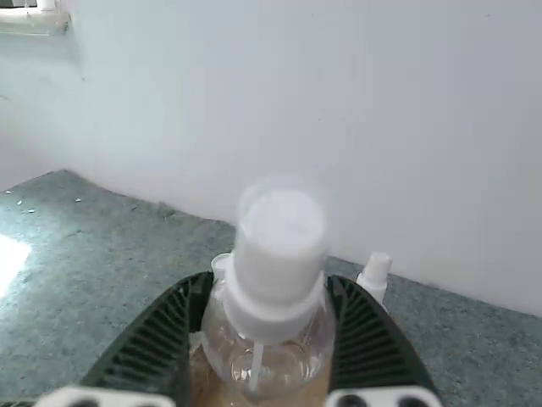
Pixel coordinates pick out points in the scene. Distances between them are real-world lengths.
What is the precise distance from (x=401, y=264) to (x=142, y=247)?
13.59 inches

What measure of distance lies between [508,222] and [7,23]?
2.312 feet

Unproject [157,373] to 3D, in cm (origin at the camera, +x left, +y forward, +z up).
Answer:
(2.7, 8.5, -3.7)

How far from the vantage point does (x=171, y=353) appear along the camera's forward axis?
0.301 feet

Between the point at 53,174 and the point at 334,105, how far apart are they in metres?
0.542

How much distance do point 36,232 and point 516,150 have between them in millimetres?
613

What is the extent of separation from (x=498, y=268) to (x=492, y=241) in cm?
3.7

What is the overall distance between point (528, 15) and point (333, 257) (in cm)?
33.9

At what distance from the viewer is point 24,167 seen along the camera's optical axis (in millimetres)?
721

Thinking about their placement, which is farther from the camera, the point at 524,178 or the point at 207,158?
the point at 207,158

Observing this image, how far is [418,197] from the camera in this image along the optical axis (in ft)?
1.467

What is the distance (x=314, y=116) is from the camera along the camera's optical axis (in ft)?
1.475

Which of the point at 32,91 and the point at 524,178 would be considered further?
the point at 32,91

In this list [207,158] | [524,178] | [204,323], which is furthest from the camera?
[207,158]

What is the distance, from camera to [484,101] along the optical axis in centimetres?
37.0

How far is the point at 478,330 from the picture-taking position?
0.405 m

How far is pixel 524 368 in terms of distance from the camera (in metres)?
0.365

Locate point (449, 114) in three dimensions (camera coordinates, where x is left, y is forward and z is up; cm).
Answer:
(-17.3, 38.9, 9.1)

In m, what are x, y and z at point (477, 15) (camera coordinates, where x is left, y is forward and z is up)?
(-0.175, 0.338, 0.167)

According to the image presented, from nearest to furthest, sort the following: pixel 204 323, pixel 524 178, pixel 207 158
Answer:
pixel 204 323 → pixel 524 178 → pixel 207 158

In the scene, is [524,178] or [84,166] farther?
[84,166]

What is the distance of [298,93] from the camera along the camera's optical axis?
44.4cm

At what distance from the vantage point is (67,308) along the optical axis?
0.422 metres
